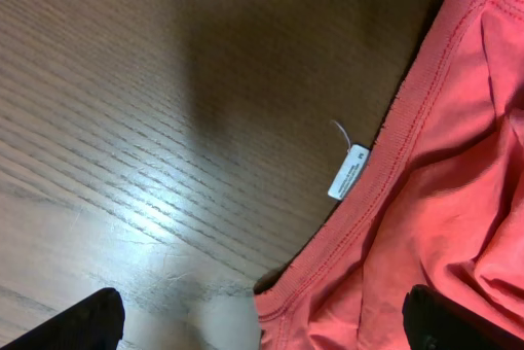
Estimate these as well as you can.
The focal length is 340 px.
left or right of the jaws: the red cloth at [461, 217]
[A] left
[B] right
[B] right
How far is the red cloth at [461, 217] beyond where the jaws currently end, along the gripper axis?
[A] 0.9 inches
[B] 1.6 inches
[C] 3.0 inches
[C] 3.0 inches
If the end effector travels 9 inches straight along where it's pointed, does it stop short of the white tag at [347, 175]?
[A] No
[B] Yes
[A] No
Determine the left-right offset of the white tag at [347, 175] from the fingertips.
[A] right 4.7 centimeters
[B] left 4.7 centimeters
[A] right 4.7 centimeters
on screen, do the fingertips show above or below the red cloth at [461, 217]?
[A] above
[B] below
[B] below
